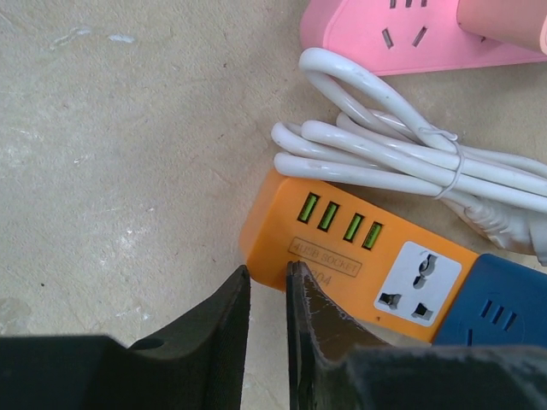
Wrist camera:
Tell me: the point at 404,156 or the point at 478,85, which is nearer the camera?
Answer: The point at 404,156
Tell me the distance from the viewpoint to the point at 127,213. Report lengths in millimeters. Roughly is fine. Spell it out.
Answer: One hundred sixty-six millimetres
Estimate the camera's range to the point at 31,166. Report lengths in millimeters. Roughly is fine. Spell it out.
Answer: One hundred fifty-six millimetres
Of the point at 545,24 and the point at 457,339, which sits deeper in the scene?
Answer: The point at 457,339
